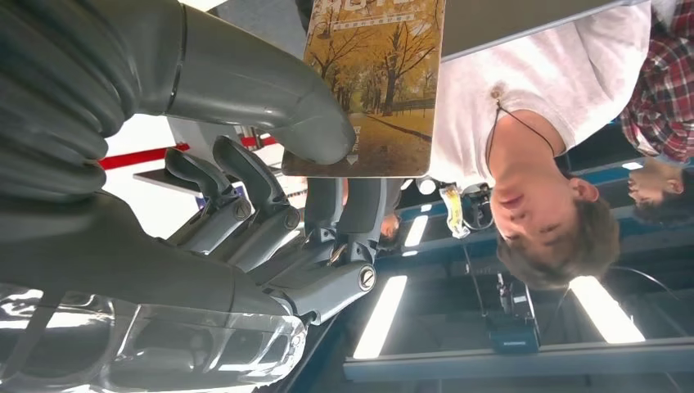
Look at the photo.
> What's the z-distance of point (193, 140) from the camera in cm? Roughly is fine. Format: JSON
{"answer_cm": 128}
